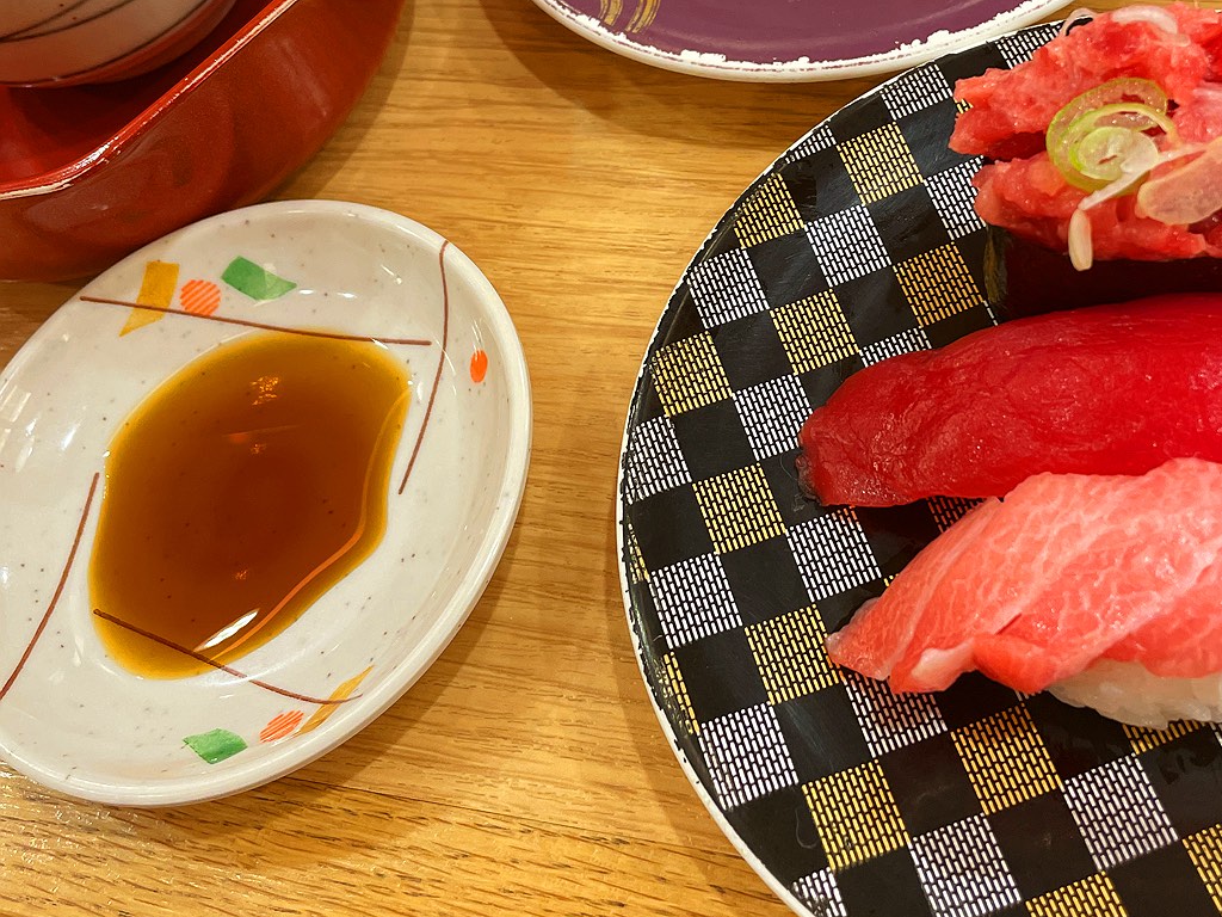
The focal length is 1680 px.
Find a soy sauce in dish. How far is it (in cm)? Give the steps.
Position in the image: (244, 496)
Opposite edges: (113, 656), (371, 342)
Span in the image = √((371 − 113)² + (656 − 342)²) = 406 px
Physical span ≈ 5.8 cm
Distance from the camera = focal length × physical span ÷ span in the image = 1680 × 5.8 ÷ 406 = 24.0 cm
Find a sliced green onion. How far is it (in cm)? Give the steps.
Position in the image: (1108, 131)
Opposite edges: (1054, 165), (1167, 94)
Span in the image = √((1167 − 1054)² + (165 − 94)²) = 133 px
Physical span ≈ 1.6 cm
Distance from the camera = focal length × physical span ÷ span in the image = 1680 × 1.6 ÷ 133 = 20.2 cm
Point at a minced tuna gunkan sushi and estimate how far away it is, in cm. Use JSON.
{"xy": [1164, 159], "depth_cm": 20.4}
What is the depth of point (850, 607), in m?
0.21
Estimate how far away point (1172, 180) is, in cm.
20.5
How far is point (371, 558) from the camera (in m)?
0.23
